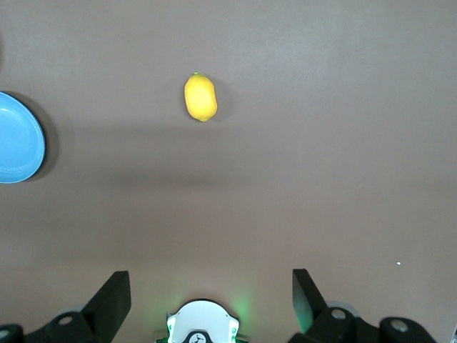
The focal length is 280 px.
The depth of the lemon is 50.2 cm.
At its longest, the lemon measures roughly 9.4 cm.
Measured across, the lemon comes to 5.6 cm.
